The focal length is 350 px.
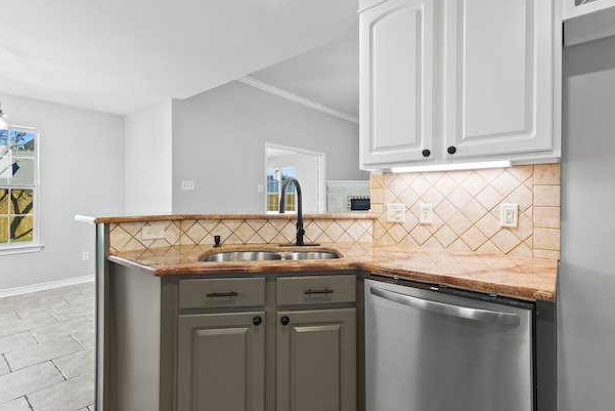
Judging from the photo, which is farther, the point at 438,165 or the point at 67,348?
the point at 67,348

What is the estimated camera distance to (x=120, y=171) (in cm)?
539

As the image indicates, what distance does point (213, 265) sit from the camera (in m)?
1.48

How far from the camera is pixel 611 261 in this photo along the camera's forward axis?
1445 millimetres

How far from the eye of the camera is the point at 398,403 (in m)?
1.39

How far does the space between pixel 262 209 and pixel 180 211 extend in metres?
1.21

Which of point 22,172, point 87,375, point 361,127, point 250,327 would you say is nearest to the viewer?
point 250,327

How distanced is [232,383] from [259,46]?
2690 millimetres

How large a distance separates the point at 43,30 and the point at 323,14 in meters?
2.21

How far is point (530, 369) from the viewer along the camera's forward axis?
1080 millimetres

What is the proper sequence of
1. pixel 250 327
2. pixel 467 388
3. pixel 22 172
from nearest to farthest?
pixel 467 388 < pixel 250 327 < pixel 22 172

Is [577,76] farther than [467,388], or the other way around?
[577,76]

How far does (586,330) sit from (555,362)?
63 cm

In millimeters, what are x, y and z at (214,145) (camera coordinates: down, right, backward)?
(-808, -1244, -4728)

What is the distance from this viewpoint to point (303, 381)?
1506mm

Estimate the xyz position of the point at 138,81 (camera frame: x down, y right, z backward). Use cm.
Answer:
(-136, -185, -390)

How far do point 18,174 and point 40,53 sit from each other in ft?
6.71

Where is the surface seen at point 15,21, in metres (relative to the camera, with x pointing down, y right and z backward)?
(-1.38, -2.18, -2.68)

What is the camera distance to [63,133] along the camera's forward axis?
488cm

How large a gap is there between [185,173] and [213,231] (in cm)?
257

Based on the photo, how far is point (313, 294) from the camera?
59.3 inches

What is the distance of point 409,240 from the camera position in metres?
2.07

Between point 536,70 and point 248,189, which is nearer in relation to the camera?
point 536,70
